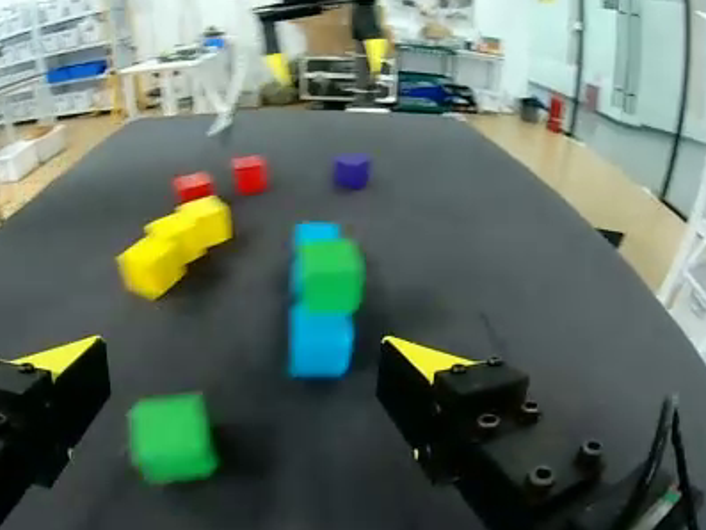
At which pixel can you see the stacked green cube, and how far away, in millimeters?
(329, 274), 191 millimeters

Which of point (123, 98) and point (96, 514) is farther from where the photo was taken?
point (123, 98)

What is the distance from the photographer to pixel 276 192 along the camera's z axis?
0.386 meters

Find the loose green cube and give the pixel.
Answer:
[173, 436]

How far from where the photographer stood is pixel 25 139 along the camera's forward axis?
6.934 ft

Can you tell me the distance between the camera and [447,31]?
387.7cm

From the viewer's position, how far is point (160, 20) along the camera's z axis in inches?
126.10

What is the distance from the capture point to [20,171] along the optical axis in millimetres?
1950

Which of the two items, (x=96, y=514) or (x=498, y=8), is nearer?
(x=96, y=514)

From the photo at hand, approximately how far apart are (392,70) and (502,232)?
3.759m

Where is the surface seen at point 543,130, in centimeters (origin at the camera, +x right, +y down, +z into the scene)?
(230.5, -140.5, 378.5)

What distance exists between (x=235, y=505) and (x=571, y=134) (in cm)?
482.1

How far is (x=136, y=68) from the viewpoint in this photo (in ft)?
5.668

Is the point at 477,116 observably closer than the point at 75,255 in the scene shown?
No

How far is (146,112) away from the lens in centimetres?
335.2

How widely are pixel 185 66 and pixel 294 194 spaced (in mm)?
1988

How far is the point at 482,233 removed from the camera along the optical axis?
1.150ft

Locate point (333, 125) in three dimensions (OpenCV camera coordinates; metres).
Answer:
(-0.027, -0.233, 0.603)

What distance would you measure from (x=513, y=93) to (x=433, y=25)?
56.74 inches
